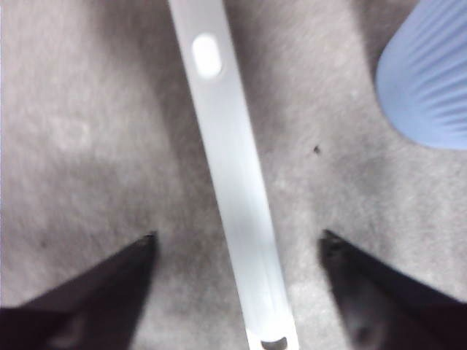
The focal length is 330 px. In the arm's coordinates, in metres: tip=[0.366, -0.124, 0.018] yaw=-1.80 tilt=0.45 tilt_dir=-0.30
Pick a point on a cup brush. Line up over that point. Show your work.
Cup brush: at (227, 168)
Where the gripper would land: (238, 242)
Error right in the picture ~ -0.005 m
Error up in the picture ~ 0.029 m
Picture right, in the arm's axes = (cos(yaw), sin(yaw)) = (cos(-1.80), sin(-1.80)) = (-0.227, -0.974)
Picture up, in the arm's axes = (-sin(yaw), cos(yaw)) = (0.974, -0.227)
Move = error right * picture right + error up * picture up = -0.005 * (-0.227, -0.974) + 0.029 * (0.974, -0.227) = (0.029, -0.002) m
New position = tip + move = (0.366, -0.124) + (0.029, -0.002) = (0.395, -0.126) m
Distance to move = sqrt(0.029**2 + (-0.002)**2) = 0.029 m
Lined up before moving (within 0.02 m)? 0.029 >= 0.02, so no
